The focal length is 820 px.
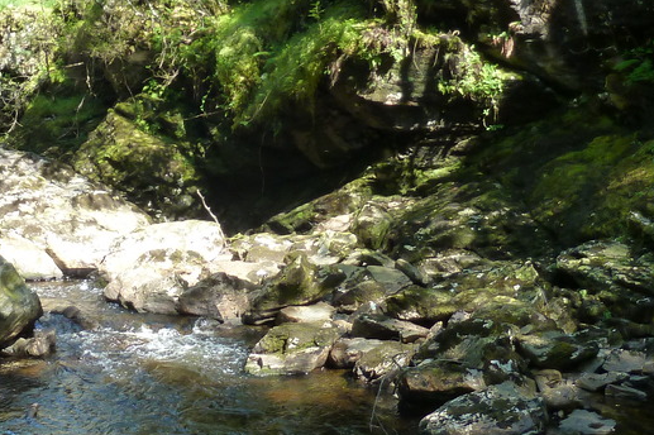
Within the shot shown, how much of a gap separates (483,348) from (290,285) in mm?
3461

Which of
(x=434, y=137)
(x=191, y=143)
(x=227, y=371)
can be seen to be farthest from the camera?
(x=191, y=143)

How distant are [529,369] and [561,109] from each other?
5.88 m

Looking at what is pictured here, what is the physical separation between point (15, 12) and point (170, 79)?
790 cm

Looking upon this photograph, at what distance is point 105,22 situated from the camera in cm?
1912

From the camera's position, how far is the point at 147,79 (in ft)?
61.6

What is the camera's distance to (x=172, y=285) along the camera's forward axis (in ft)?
41.7

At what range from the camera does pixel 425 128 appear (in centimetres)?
1438

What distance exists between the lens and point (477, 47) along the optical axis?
550 inches

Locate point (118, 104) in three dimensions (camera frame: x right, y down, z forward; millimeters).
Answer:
(-4931, -2675, 18918)

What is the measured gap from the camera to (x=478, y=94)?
13.8 metres

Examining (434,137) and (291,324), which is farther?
(434,137)

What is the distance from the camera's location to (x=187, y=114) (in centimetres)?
1800

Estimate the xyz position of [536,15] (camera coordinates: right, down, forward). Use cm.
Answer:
(318, -317, 1345)

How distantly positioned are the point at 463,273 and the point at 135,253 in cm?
561

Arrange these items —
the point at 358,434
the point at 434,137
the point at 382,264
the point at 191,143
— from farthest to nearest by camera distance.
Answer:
1. the point at 191,143
2. the point at 434,137
3. the point at 382,264
4. the point at 358,434

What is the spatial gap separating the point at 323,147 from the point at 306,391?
6.81 m

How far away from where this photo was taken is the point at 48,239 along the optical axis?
1500 centimetres

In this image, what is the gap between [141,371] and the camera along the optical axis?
32.8 feet

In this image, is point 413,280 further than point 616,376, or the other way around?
point 413,280

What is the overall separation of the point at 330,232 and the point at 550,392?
604 centimetres

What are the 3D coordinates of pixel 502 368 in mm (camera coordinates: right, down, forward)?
(1649, 1449, 8700)

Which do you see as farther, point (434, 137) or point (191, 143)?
point (191, 143)
